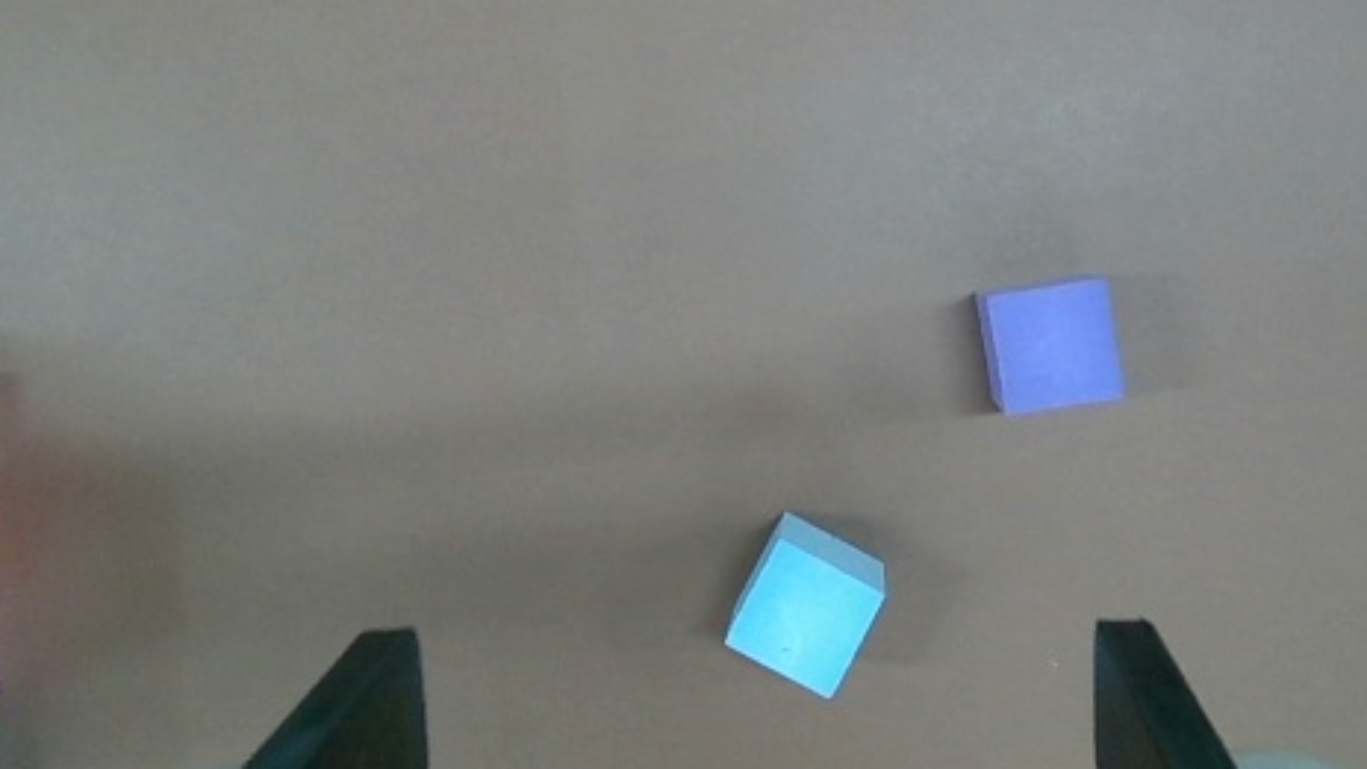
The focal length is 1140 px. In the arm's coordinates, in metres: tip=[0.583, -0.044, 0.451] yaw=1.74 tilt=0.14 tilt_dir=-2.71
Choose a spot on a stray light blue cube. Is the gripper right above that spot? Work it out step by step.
Stray light blue cube: pixel (811, 599)
Going straight down, the gripper lands at: (840, 357)
Offset right in the image ≈ -0.014 m
Offset up in the image ≈ -0.113 m
Image right, in the arm's axes = (cos(yaw), sin(yaw)) = (cos(1.74), sin(1.74)) = (-0.168, 0.986)
Image up, in the arm's axes = (-sin(yaw), cos(yaw)) = (-0.986, -0.168)
Move = offset right × image right + offset up × image up = -0.014 × (-0.168, 0.986) + (-0.113) × (-0.986, -0.168) = (0.114, 0.005) m
Target = tip + move = (0.583, -0.044) + (0.114, 0.005) = (0.697, -0.039) m
Length of the move = √(0.114² + 0.005²) = 0.114 m
Lined up (within 0.02 m)? 0.114 ≥ 0.02, so no
